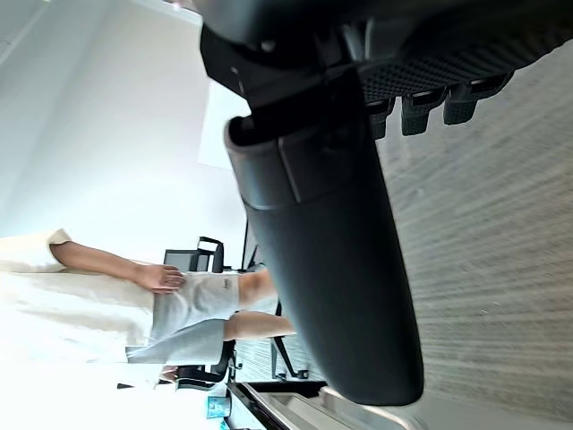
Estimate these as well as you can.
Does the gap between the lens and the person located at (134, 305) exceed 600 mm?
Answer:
yes
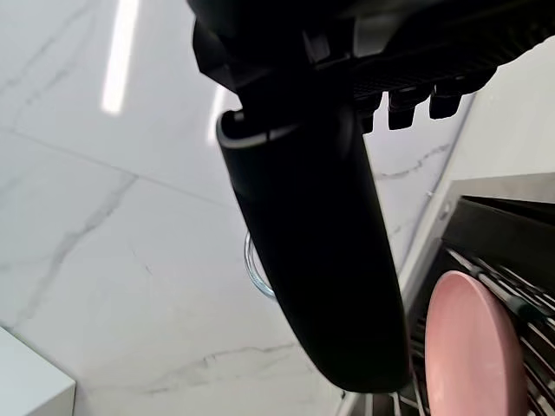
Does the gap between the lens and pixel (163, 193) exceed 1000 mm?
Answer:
no
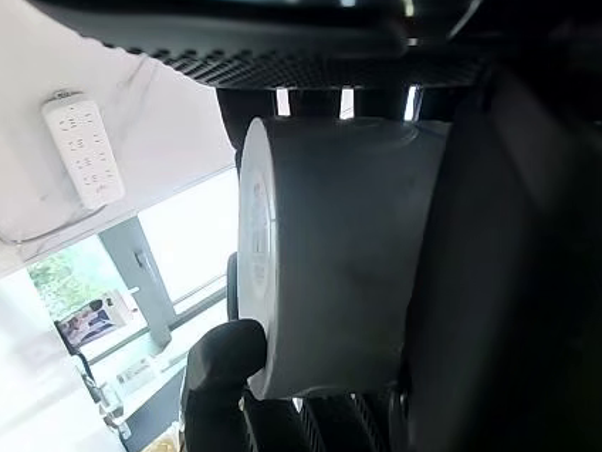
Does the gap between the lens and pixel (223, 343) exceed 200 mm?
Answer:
no
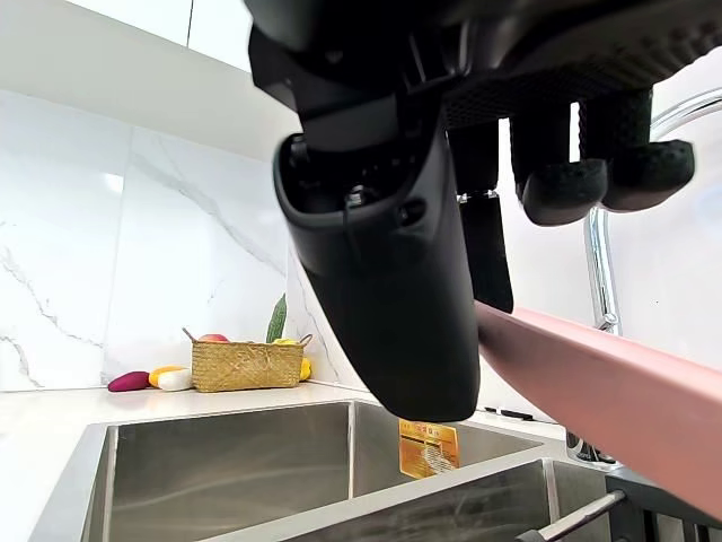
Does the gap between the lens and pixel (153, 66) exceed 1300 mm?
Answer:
no
